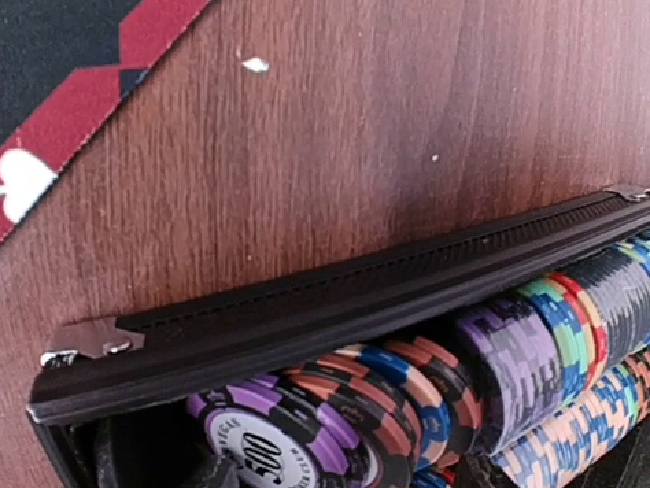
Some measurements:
> What's the depth to the spot at (313, 257) (cm)? Round it.
11 cm
> dist the spot at (313, 257) to the spot at (307, 17) (cm)? Round it.
6 cm
> Find the distance between the spot at (302, 80) and the camera. (Unit: cm) Round it.
10 cm
> What's the depth to the spot at (609, 111) (cm)? Round it.
15 cm
> distance camera the spot at (307, 17)
(Unit: cm) Round it.
9 cm
> Please give distance of the spot at (80, 267) from the spot at (302, 80). (Unit: cm) Round it.
6 cm
